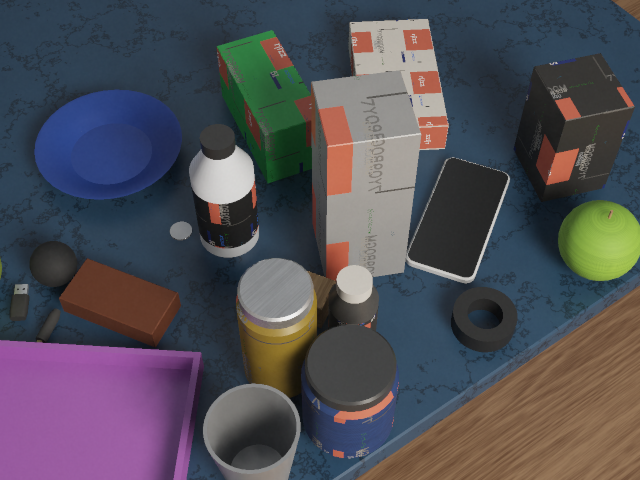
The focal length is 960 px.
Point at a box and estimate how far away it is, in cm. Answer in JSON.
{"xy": [268, 104], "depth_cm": 93.4}
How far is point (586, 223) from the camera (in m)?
0.859
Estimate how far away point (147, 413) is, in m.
0.817
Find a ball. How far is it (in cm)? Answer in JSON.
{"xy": [53, 263], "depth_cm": 86.5}
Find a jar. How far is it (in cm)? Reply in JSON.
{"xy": [276, 322], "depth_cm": 72.4}
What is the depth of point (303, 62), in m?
1.072
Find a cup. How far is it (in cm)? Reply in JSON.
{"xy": [252, 433], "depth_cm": 78.6}
